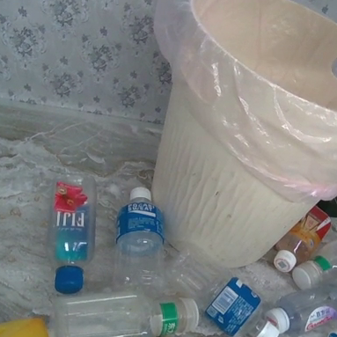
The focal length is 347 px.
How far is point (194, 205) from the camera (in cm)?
42.5
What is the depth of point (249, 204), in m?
0.389
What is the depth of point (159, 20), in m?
0.356
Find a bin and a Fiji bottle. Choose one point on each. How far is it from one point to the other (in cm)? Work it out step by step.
Bin: pixel (210, 172), depth ≈ 37.4 cm
Fiji bottle: pixel (72, 228), depth ≈ 41.2 cm
Offset in the image plane ≈ 17.8 cm
Depth offset = 41.2 − 37.4 = 3.8 cm
Total distance = √(offset in the image plane² + depth offset²) = √(17.8² + 3.8²) = 18.2 cm
